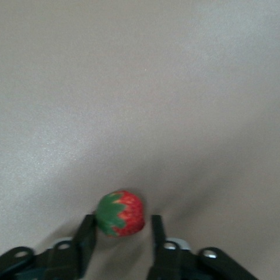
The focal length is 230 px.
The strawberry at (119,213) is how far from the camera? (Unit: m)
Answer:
0.143
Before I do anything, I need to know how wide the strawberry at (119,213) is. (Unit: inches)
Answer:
1.3
